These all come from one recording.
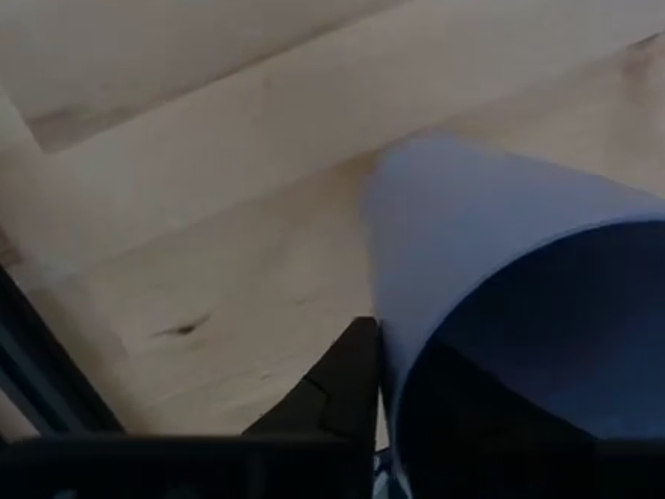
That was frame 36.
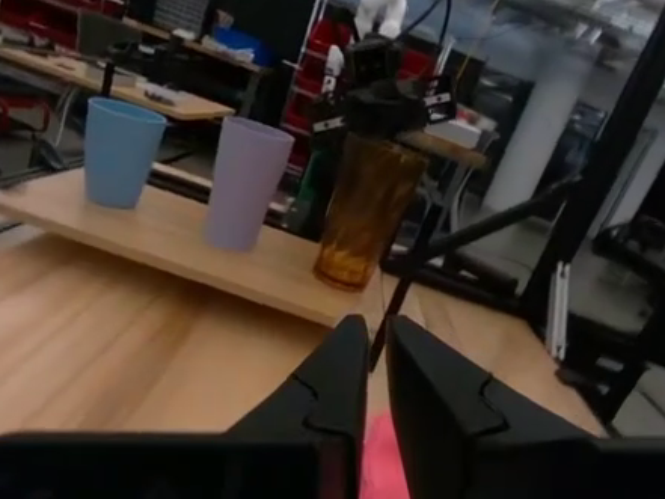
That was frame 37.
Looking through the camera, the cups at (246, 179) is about 504 millimetres away.
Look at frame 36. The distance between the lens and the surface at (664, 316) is 107 millimetres.
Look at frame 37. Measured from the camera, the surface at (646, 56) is 693 millimetres away.
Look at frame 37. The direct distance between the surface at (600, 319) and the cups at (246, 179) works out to 740 millimetres.
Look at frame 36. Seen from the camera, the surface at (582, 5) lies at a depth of 183 millimetres.
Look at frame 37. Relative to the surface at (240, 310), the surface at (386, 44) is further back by 82 millimetres.
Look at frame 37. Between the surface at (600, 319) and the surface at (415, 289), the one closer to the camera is the surface at (415, 289).
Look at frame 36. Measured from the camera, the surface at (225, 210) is 205 millimetres away.
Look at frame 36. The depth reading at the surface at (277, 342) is 232 millimetres.
